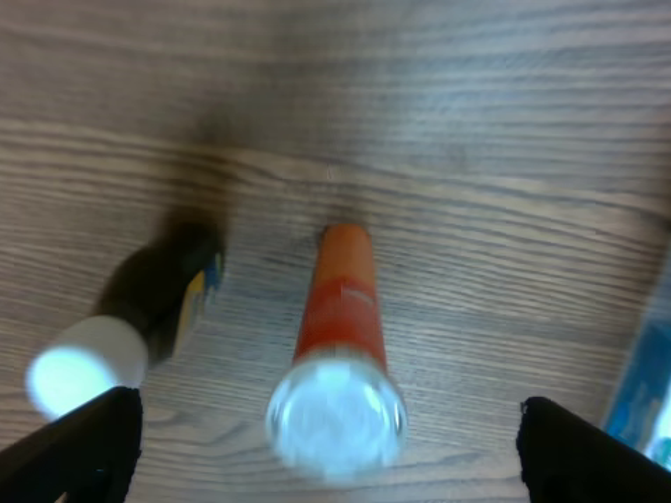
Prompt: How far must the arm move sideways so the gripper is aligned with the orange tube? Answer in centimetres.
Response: Right: 0.4 cm

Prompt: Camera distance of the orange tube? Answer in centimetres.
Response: Approx. 12.8 cm

